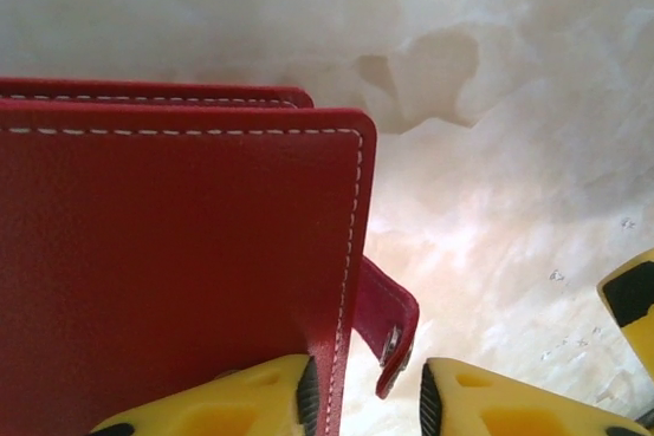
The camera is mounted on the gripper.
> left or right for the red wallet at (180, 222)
left
